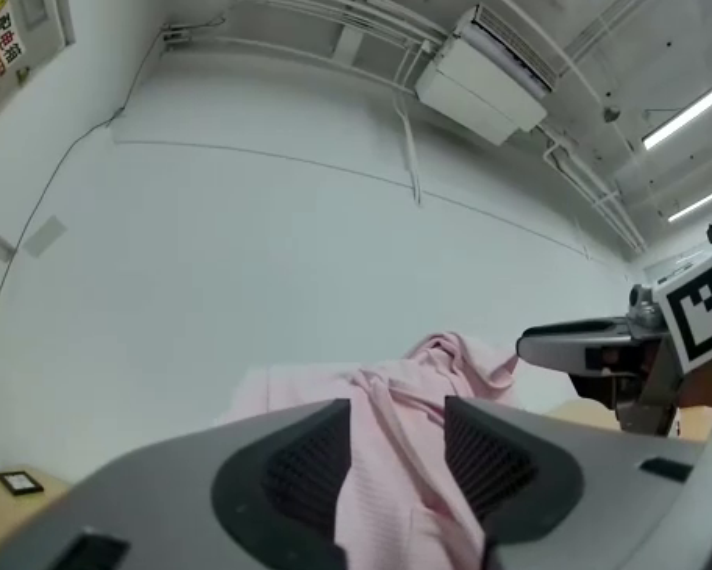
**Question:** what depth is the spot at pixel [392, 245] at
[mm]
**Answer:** 1157 mm.

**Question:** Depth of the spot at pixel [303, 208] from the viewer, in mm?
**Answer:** 1067 mm.

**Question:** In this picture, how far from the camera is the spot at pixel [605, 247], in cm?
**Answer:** 259.9 cm.

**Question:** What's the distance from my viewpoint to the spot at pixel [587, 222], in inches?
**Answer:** 99.0 in.

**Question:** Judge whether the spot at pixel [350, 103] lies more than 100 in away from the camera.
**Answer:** No.

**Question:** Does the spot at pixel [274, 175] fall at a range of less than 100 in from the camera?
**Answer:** Yes.

